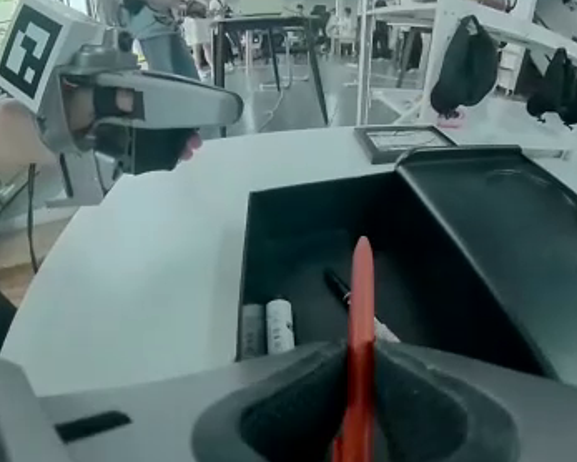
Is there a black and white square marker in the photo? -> Yes, there is one at the upper left.
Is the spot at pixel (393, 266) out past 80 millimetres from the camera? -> yes
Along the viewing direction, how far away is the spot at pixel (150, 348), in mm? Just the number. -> 177
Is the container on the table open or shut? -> It is open.
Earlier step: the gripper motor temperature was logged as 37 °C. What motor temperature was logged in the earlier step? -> The logged motor temperature was 37 °C.
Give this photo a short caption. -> Gripper working over a tabletop
